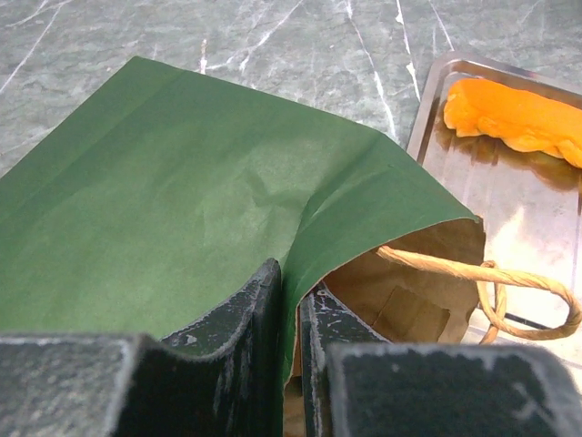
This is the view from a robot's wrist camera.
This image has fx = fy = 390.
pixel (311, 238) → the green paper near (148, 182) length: 176 mm
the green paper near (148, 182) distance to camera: 275 mm
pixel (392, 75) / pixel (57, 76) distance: 344 mm
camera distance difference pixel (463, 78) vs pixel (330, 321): 322 mm
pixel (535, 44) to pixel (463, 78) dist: 109 mm
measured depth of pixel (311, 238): 137 mm
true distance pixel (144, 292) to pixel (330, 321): 186 mm
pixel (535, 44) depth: 433 mm
